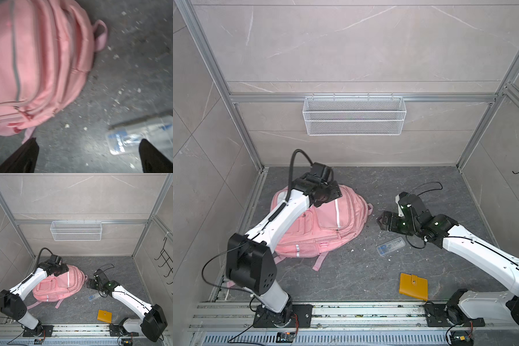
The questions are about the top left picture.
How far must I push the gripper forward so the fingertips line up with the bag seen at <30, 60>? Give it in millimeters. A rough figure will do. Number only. 135
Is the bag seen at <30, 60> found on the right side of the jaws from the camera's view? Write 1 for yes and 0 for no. 0
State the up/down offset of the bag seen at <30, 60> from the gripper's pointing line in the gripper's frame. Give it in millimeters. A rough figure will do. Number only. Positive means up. +21
